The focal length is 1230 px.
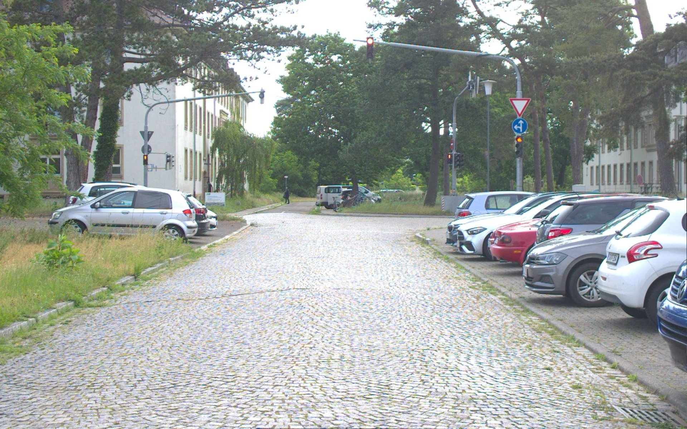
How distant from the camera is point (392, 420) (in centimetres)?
821

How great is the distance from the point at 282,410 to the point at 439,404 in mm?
1161

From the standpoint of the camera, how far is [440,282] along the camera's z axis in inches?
787

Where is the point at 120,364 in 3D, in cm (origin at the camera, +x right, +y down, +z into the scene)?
(-189, 131, 1049)

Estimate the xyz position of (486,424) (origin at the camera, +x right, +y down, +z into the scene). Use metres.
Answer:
(0.96, 1.42, 8.14)

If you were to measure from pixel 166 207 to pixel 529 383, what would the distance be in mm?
22290

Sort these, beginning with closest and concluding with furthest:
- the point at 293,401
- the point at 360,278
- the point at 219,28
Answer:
the point at 293,401 → the point at 360,278 → the point at 219,28

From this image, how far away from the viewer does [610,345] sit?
41.0 ft

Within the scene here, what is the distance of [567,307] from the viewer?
16318mm

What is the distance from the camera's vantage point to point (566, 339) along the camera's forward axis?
1324cm

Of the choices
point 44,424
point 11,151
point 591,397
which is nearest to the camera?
point 44,424

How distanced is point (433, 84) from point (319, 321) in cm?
6194

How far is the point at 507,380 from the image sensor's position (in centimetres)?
988

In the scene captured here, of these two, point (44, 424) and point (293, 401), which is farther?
point (293, 401)

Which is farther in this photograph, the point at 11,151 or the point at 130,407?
the point at 11,151

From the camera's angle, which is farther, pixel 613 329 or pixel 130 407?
pixel 613 329

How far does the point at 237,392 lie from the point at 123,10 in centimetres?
4084

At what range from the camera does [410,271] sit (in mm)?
22323

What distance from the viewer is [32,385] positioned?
9.58m

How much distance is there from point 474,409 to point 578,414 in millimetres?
757

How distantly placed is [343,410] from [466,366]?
2.46 metres

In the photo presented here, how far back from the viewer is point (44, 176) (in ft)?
104

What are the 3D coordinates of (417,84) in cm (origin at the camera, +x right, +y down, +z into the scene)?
(474, -774, 7577)
